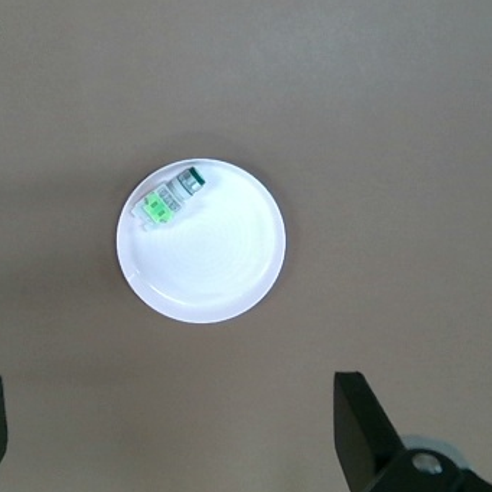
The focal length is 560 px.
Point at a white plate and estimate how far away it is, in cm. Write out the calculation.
Position in the image: (201, 269)
Edges: (117, 240), (284, 240)
Apparent span = 284 - 117 = 167 px
Physical span ≈ 18.4 cm
Depth = focal length * physical span / apparent span = 560 * 18.4 / 167 = 61.7 cm
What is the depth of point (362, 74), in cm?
59.9
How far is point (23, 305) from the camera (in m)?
0.64
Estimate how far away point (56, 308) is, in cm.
64.2
